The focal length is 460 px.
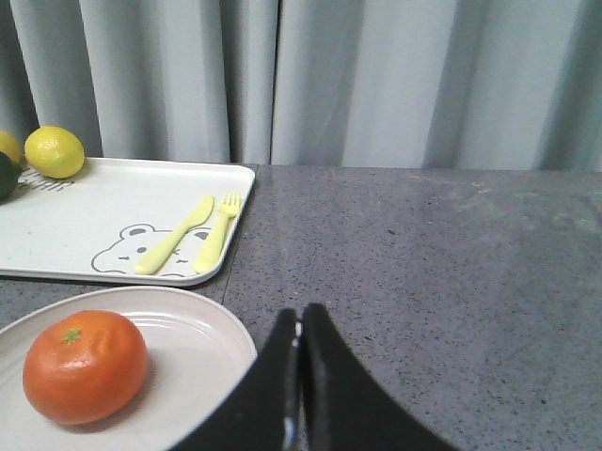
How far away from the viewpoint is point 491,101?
0.677 meters

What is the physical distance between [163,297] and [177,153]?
373 millimetres

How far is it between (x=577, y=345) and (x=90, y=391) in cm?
35.7

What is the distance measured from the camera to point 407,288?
430 millimetres

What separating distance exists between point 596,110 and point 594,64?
0.067 meters

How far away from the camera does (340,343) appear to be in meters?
0.093

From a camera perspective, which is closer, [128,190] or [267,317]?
[267,317]

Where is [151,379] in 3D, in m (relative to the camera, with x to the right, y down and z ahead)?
(-0.103, 0.117, 0.330)

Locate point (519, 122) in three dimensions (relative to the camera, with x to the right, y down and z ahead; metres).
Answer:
(0.321, -0.133, 0.675)

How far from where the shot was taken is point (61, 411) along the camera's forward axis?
272mm

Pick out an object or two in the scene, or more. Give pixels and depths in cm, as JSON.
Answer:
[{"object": "fork", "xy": [218, 230], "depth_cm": 48.9}]

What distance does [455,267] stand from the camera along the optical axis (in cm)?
46.4

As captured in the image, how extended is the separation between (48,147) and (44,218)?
10.4 cm

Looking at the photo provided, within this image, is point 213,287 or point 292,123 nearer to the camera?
point 213,287

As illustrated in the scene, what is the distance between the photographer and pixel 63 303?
36.1 centimetres

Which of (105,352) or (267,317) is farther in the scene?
(267,317)

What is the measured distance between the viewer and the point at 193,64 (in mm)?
626

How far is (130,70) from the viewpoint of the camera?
2.139ft
